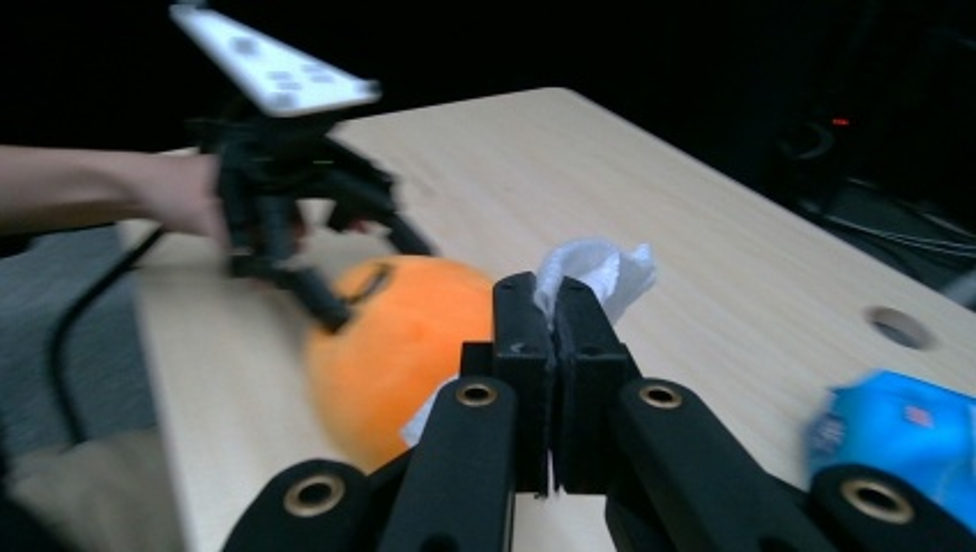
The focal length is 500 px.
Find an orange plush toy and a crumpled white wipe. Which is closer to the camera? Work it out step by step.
Orange plush toy: pixel (397, 334), depth ≈ 24.0 cm
Crumpled white wipe: pixel (592, 267), depth ≈ 11.8 cm
Compare the depths: 11.8 < 24.0
Closer to the camera: crumpled white wipe
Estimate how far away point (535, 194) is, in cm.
52.6
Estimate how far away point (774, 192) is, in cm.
178.3
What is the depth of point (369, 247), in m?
0.435
